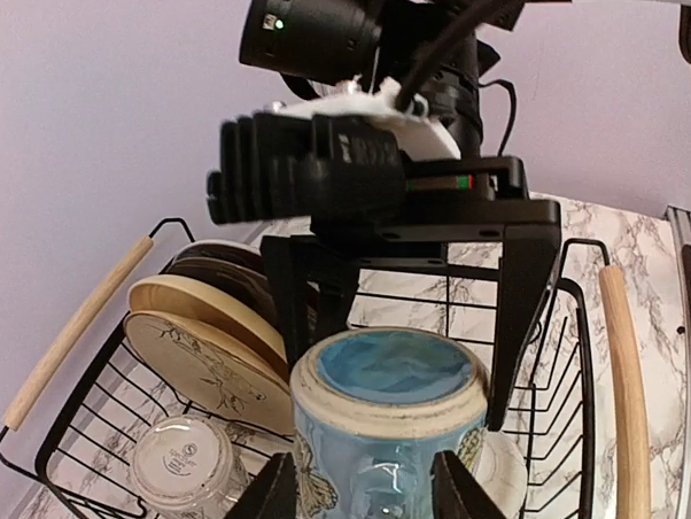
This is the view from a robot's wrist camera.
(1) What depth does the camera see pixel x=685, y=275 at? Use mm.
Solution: 421mm, roughly.
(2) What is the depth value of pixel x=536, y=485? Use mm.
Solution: About 297mm.
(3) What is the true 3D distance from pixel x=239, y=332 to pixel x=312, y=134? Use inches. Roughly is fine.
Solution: They're about 9in apart.
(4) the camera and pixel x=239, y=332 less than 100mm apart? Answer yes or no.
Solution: No.
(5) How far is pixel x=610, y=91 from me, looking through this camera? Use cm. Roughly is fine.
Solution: Approximately 49cm.
